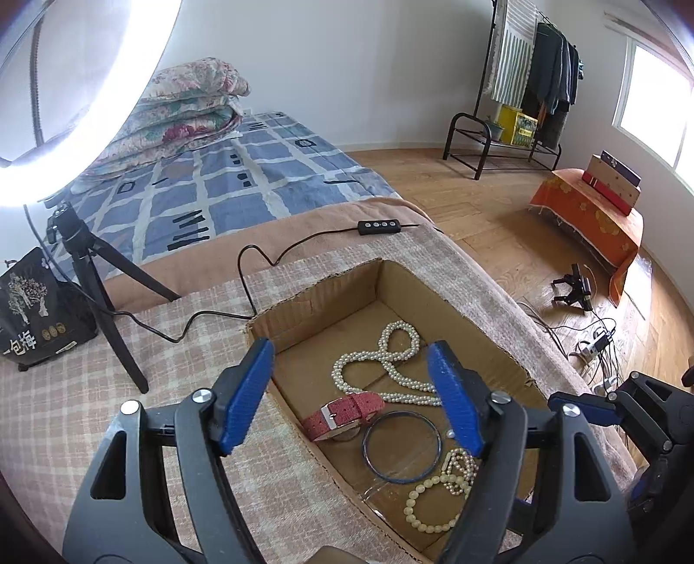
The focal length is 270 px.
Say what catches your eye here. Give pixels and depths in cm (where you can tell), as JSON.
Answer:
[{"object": "cream bead bracelet", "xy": [427, 507]}, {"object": "black tripod", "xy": [94, 277]}, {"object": "dark blue bangle", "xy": [402, 446]}, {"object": "long pearl necklace", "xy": [391, 364]}, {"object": "shallow cardboard box", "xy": [438, 299], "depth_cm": 24.5}, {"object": "dark snack bag", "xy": [39, 312]}]

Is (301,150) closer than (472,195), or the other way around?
(301,150)

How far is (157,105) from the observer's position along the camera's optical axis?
0.546 m

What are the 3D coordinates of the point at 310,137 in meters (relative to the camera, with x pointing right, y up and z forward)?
(-0.129, 0.465, 0.819)

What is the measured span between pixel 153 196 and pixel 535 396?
0.769 metres

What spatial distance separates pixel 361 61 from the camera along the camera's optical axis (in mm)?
1156

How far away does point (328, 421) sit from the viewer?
163mm

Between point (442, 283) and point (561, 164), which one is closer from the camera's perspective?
point (442, 283)

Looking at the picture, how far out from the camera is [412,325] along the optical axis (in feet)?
0.921

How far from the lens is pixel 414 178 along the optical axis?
4.411 feet

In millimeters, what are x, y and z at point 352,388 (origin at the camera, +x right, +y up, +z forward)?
(3, -103, 226)

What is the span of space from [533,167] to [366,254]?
2.652 metres

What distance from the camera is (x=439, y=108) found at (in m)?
1.574

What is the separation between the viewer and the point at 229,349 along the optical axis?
0.826 feet

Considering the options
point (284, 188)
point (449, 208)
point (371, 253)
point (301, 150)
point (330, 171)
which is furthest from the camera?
point (449, 208)

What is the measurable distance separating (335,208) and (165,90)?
68.9cm

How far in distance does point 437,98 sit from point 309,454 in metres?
2.025

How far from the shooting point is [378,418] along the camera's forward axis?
0.211 m
